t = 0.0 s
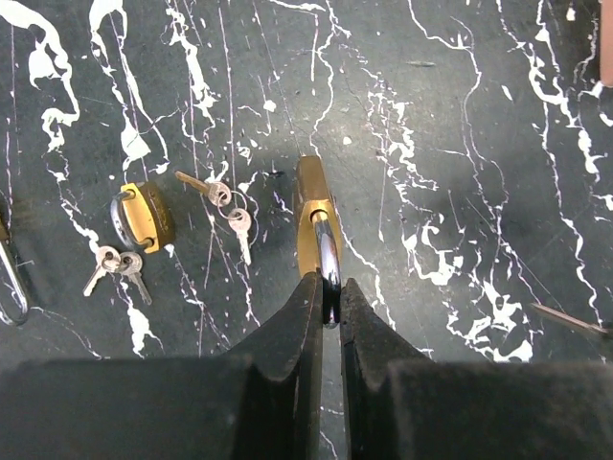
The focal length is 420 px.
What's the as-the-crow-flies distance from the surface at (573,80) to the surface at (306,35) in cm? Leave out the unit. 16.6
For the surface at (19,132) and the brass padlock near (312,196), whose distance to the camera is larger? surface at (19,132)
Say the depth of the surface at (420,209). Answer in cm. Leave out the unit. 25.2
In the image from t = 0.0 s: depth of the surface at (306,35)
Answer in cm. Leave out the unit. 23.6
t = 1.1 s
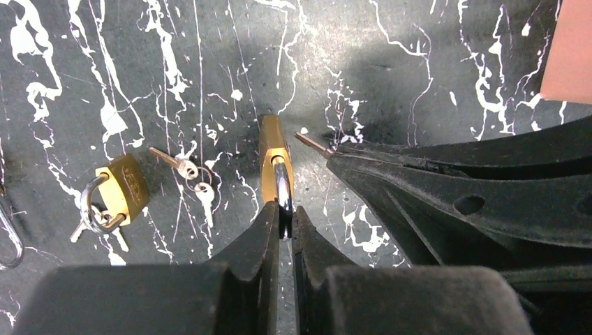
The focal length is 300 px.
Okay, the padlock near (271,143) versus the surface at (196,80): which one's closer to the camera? padlock near (271,143)
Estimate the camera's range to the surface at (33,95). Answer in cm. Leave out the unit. 18.1
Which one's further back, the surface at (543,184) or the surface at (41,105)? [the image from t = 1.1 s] surface at (41,105)
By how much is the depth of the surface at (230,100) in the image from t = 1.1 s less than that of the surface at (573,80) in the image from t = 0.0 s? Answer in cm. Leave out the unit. 5.2
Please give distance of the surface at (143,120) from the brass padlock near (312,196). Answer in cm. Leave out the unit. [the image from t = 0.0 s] 13.9
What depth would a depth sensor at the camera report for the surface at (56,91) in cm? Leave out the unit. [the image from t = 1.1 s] 18.1
